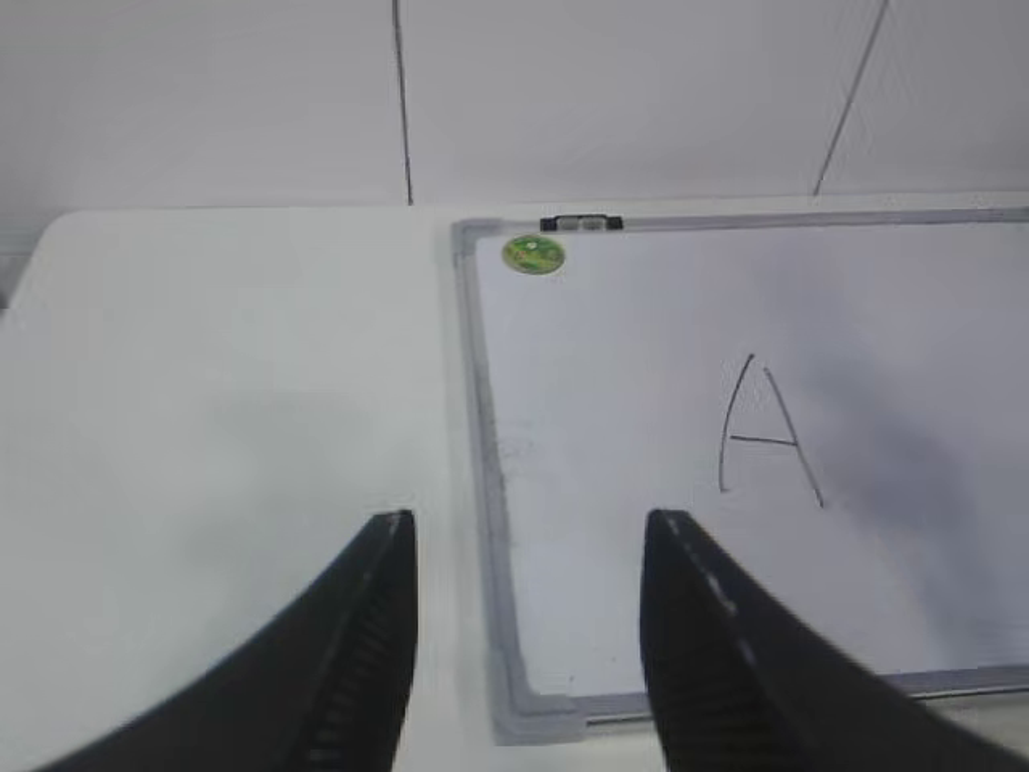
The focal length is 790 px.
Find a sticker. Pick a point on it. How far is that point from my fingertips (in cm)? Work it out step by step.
Where the fingertips would meet: pixel (532, 594), depth ≈ 12.0 cm
Sticker: pixel (537, 256), depth ≈ 69.3 cm
Forward = object depth - fingertip depth = 69.3 - 12.0 = 57.3 cm
Right of the fingertips ≈ 1.7 cm
Down from the fingertips ≈ -12.7 cm
Distance = sqrt(forward^2 + right^2 + down^2) = sqrt(57.3^2 + 1.7^2 + (-12.7)^2) = 58.7 cm
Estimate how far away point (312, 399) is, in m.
0.580
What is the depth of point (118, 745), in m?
0.063
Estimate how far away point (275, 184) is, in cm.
72.8
